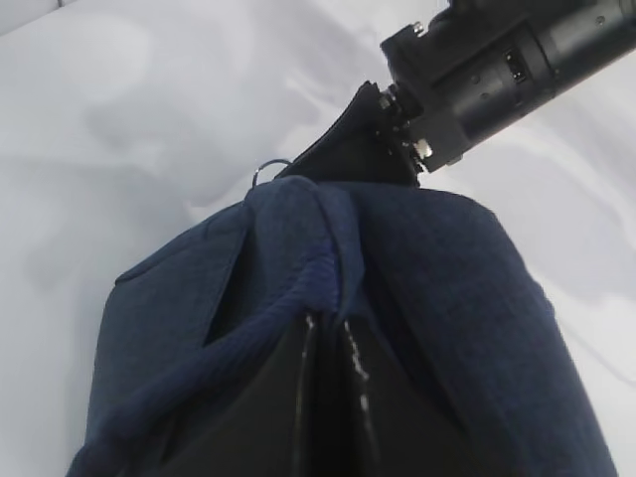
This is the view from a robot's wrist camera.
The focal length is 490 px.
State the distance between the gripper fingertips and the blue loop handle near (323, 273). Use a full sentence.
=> The straight-line distance between the gripper tips and the blue loop handle near (323, 273) is 0.025 m.
